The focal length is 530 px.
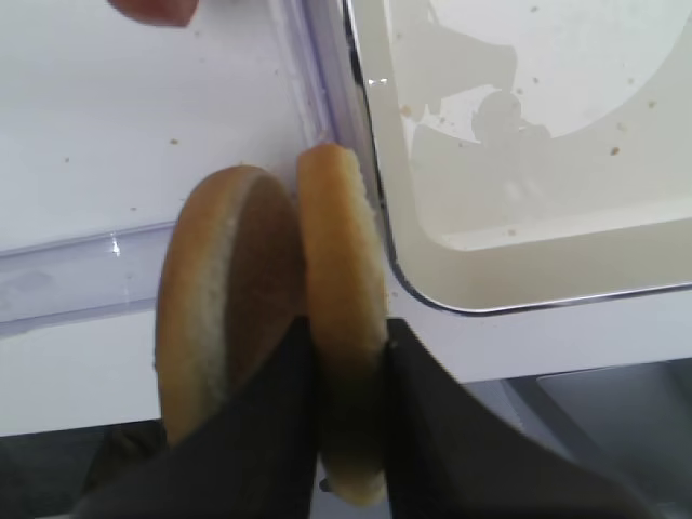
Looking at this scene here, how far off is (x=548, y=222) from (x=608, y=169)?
0.083ft

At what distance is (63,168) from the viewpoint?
0.182 meters

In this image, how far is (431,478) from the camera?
0.196 feet

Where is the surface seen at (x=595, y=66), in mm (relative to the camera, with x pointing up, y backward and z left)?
(50, -158, -73)

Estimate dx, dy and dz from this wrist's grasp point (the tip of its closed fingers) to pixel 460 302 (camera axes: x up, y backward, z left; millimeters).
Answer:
(5, -55, -37)

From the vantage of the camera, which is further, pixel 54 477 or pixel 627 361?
pixel 54 477

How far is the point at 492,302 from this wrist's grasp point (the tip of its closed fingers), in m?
0.073

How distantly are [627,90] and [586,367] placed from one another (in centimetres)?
11.8

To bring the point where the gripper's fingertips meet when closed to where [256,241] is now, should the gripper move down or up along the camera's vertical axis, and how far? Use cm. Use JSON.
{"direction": "up", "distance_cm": 2.6}

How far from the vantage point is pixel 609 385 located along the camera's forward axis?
17.14 inches

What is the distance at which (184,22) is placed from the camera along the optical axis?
12.5 cm

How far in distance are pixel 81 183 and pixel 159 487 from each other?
0.152m

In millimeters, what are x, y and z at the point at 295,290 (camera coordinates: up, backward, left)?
(-17, -159, 16)

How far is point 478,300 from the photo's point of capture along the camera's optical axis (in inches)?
6.98

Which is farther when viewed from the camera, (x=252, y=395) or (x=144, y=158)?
(x=144, y=158)

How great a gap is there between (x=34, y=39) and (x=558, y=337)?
0.697 feet

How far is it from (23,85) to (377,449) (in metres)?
0.153

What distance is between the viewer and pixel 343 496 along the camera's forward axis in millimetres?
111

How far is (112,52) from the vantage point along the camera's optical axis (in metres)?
0.161

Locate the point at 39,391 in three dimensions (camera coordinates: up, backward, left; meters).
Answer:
(-0.071, -0.240, 0.138)

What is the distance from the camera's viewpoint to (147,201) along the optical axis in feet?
0.616

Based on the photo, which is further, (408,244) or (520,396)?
(520,396)

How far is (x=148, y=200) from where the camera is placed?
0.187 meters

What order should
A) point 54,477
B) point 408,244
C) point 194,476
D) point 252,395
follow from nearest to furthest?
point 194,476 → point 252,395 → point 408,244 → point 54,477

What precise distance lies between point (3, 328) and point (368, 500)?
7.20 inches

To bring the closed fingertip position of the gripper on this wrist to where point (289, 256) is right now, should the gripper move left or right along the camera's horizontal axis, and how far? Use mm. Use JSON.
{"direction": "left", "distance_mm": 18}

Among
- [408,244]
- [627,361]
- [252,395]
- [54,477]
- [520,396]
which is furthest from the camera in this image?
[54,477]
